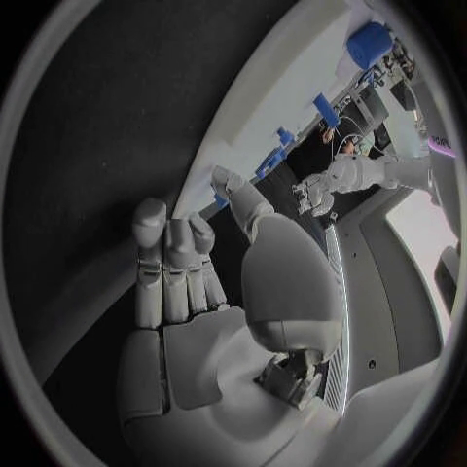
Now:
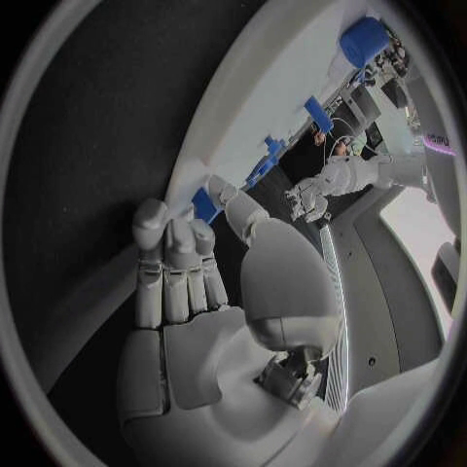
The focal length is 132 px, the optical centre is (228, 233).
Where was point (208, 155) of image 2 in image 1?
[233, 137]
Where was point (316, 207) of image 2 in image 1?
[323, 203]
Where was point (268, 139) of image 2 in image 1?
[280, 130]
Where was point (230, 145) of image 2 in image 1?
[250, 131]
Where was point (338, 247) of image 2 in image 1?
[342, 247]
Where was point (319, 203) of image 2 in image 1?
[326, 199]
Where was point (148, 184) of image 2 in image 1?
[176, 159]
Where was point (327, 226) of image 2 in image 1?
[333, 226]
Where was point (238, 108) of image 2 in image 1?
[261, 99]
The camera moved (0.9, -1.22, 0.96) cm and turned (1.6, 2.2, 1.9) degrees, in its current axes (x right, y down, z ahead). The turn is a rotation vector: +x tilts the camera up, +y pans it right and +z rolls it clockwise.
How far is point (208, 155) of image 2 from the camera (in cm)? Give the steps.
Same point in image 1: (233, 137)
Lens distortion: too large to triangulate
Depth by eye ≈ 6.5 cm
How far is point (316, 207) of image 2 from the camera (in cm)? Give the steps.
Same point in image 1: (323, 203)
Lens distortion: too large to triangulate
Depth by eye ≈ 39.8 cm
